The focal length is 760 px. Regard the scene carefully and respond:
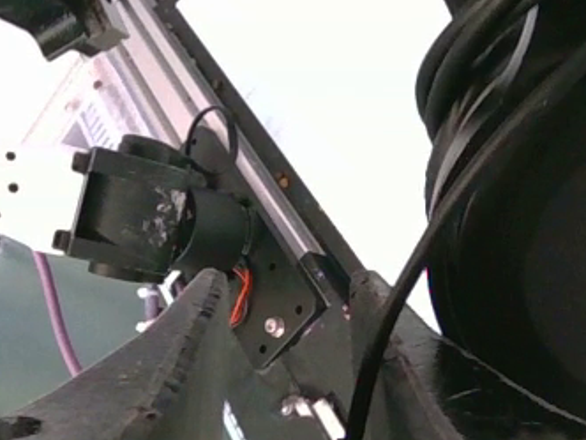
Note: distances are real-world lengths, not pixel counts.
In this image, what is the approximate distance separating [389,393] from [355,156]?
1.415 ft

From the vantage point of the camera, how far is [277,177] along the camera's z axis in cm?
56.7

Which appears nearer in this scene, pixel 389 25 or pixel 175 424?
pixel 175 424

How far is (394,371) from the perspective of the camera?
9.4cm

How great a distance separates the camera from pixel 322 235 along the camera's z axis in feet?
1.741

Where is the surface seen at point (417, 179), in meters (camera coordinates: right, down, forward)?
(0.079, -0.026, 0.480)

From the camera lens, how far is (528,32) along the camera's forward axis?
0.297 feet

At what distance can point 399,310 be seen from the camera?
4.23 inches

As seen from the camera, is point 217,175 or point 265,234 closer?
point 265,234

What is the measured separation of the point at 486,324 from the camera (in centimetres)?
10.1

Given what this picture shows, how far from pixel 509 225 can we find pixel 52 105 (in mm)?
749

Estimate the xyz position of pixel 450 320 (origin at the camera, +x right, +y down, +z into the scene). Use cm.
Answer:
(2.1, 1.4, 10.4)

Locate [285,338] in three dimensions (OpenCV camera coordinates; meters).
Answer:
(-0.005, 0.079, 0.517)

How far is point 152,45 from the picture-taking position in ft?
2.266

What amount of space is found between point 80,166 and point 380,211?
19.0cm

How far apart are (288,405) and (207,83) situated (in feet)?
0.940

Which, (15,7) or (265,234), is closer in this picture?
(15,7)

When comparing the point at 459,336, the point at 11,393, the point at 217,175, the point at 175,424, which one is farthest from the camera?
the point at 11,393

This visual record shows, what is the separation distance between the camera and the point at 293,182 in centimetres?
55.4

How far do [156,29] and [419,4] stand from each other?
11.23 inches

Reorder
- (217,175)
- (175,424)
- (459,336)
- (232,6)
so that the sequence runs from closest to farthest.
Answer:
(175,424) < (459,336) < (217,175) < (232,6)

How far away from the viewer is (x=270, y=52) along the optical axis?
590mm

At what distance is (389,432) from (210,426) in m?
0.043
